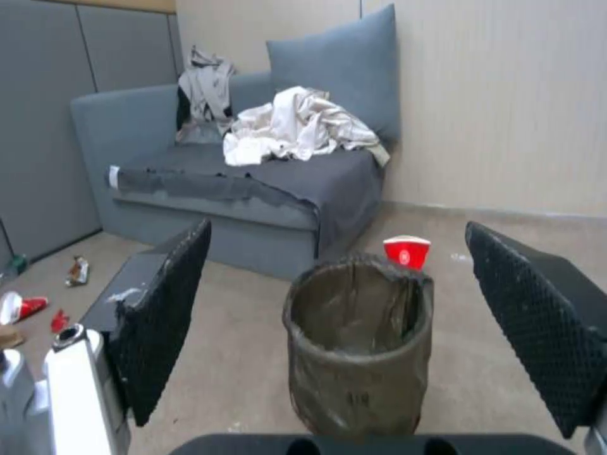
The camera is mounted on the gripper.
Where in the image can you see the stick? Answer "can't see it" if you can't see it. can't see it
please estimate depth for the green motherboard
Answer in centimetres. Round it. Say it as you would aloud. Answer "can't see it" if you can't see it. can't see it
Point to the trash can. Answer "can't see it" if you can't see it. 360,344
